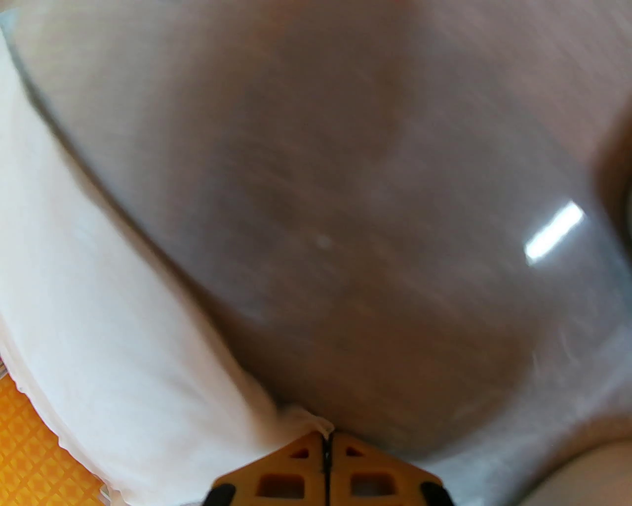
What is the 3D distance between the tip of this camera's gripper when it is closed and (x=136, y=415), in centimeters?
10.0

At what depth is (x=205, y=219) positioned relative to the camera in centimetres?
6.8

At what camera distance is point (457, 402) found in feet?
0.219

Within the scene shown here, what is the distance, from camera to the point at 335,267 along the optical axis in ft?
0.206

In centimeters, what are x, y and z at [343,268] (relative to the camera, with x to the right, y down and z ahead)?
(0.4, -0.1, 6.2)

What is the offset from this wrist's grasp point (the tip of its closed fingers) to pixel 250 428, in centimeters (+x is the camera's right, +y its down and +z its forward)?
(-2.4, -0.1, 0.2)

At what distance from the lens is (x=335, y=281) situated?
0.210ft

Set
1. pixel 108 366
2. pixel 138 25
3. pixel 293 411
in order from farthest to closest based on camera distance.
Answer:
pixel 108 366 → pixel 293 411 → pixel 138 25

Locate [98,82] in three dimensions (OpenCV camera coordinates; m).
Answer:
(-0.062, -0.052, 0.063)

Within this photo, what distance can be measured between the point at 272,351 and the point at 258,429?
0.103ft

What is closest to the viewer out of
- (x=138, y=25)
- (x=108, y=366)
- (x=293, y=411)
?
(x=138, y=25)

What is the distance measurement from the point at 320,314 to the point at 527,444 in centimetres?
6.8

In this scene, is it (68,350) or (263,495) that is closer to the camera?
(263,495)

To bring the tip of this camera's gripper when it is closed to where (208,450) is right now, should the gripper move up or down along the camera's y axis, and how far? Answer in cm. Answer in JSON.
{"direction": "down", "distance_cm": 2.3}

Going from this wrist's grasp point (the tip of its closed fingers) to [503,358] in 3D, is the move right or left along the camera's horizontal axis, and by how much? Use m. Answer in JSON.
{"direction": "right", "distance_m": 0.036}

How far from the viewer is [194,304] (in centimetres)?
8.0

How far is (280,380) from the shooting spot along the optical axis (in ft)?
0.268

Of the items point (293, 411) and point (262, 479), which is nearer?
point (262, 479)

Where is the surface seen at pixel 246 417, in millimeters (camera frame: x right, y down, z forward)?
(-22, 43, 90)

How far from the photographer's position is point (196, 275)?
0.250 ft

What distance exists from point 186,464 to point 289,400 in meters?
0.093

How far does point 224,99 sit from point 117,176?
0.039 metres

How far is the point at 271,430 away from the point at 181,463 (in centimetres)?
8.4

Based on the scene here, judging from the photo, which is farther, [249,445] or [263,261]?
[249,445]

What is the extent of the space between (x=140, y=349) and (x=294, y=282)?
6.9 cm

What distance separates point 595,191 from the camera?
4.1 cm

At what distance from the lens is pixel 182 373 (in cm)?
9.3
